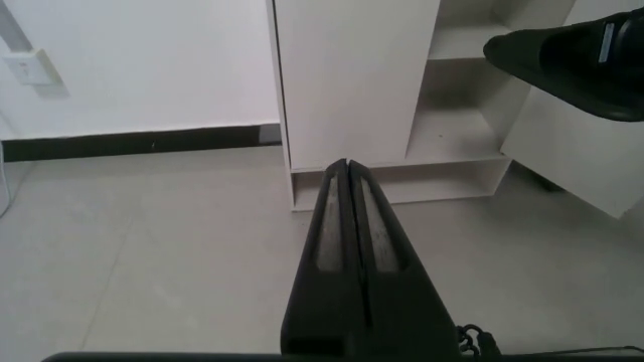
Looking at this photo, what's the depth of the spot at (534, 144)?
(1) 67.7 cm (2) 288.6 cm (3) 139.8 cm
1

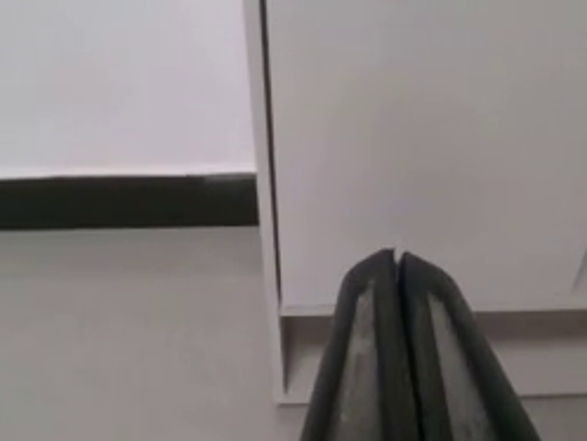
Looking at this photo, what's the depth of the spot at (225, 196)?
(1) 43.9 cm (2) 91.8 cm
2

